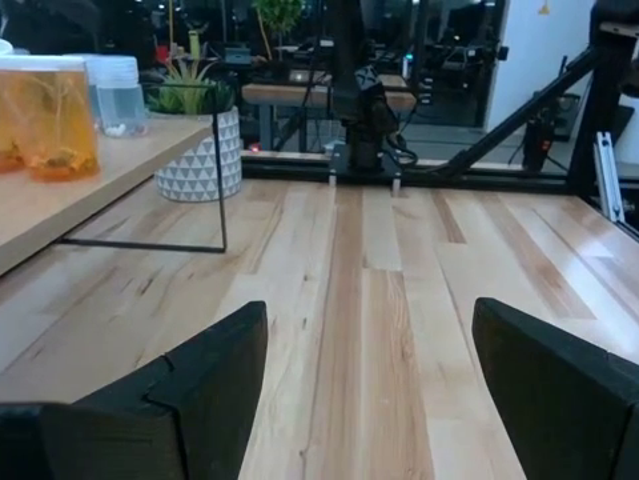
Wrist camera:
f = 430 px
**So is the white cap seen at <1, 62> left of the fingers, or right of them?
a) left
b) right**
a

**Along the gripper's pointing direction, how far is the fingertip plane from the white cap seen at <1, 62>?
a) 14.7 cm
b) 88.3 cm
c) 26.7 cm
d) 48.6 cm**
a

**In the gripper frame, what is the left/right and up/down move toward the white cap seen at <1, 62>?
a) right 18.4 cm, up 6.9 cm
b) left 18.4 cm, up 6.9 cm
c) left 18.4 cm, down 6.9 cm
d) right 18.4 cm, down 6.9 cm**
b

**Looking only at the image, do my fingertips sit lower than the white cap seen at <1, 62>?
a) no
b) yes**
b

